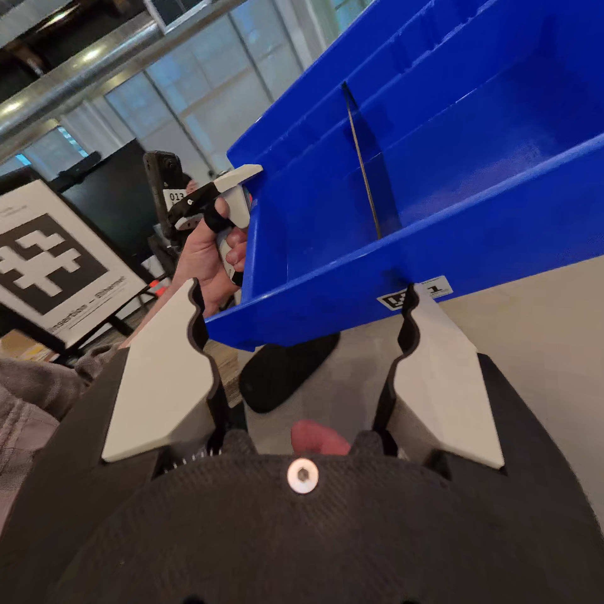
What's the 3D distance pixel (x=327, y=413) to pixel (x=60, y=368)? Looks like 373 mm.
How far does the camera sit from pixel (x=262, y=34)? It's roughly 4011 mm from the lens.
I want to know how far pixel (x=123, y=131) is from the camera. Pixel (x=123, y=131) sits about 3931 mm away.
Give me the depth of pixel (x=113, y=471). Looks like 54 mm.
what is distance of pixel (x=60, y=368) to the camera About 352 mm.
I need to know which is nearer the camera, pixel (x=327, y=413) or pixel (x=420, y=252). Pixel (x=420, y=252), by the look of it.
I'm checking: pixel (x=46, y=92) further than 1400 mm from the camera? Yes.
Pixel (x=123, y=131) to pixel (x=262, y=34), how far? Just about 2665 mm.
